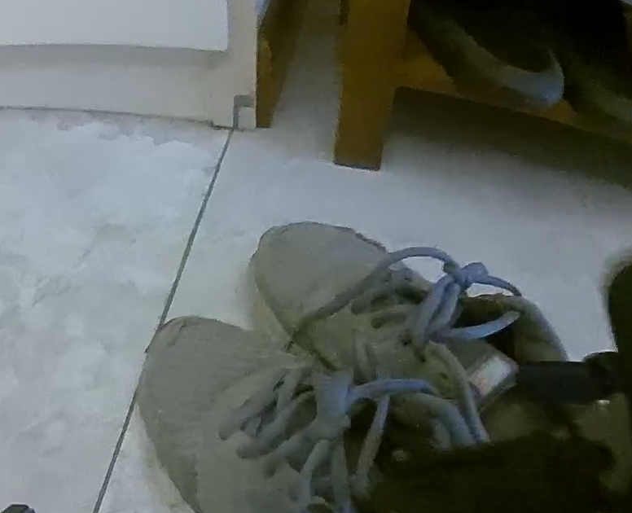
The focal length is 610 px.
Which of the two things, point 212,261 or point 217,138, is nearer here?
point 212,261

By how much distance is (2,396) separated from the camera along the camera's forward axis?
303 mm

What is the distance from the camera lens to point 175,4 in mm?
390

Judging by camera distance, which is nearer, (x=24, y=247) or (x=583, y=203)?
(x=24, y=247)

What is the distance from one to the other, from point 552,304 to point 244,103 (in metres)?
0.27

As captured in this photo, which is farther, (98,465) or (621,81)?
(621,81)

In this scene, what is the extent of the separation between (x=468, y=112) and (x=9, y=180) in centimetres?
39.5

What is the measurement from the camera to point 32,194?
414 millimetres

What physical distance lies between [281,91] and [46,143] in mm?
205

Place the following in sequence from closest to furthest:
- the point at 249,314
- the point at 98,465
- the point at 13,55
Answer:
the point at 98,465 < the point at 249,314 < the point at 13,55

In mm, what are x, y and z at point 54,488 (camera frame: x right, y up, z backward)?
(-131, -116, -273)

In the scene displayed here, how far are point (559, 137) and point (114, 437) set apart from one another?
0.47 metres

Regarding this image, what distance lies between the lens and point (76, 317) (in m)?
0.34

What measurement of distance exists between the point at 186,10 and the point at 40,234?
7.34 inches

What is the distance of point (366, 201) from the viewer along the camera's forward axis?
1.448ft

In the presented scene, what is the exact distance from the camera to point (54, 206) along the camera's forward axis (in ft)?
1.33

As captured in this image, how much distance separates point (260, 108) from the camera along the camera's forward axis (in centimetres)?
47.2

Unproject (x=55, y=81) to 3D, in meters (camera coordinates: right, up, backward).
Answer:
(-0.205, 0.152, -0.459)

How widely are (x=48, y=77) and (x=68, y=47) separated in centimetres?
4.0

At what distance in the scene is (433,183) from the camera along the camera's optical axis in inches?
18.30

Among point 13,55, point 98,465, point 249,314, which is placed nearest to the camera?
point 98,465

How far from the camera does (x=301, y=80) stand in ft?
1.78

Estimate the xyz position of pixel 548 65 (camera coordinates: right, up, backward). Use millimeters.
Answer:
(162, 133, -380)
